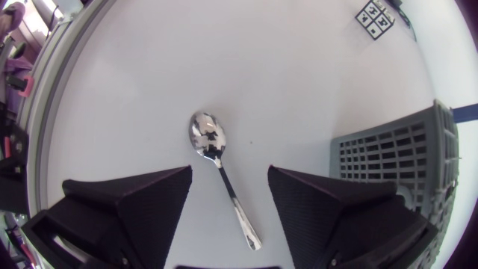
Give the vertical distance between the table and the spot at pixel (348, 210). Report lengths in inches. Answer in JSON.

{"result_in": 4}

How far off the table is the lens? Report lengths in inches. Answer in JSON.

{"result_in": 6}

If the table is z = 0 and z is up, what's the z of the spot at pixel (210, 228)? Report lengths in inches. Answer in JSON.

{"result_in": 0}

